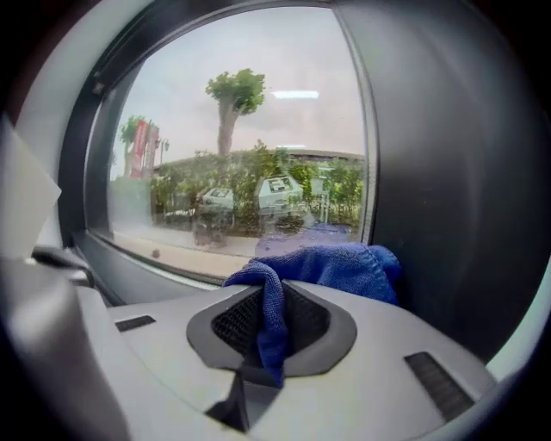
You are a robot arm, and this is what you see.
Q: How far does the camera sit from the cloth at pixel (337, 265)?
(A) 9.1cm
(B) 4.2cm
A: A
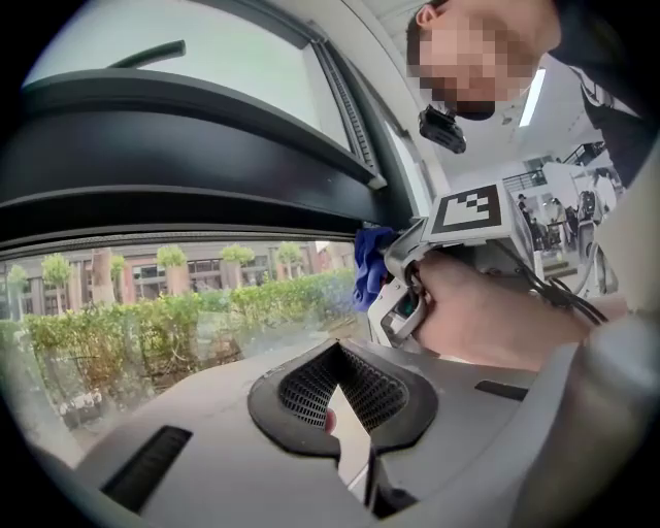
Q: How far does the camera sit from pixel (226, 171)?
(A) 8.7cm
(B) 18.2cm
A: A
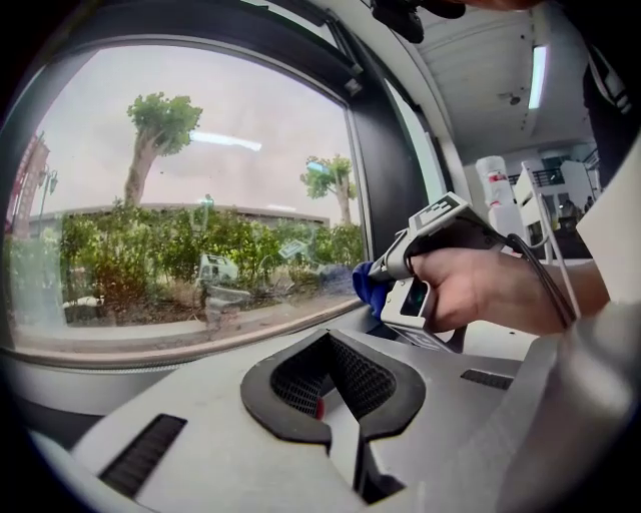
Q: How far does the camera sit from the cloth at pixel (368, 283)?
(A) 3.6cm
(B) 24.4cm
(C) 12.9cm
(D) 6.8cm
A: B
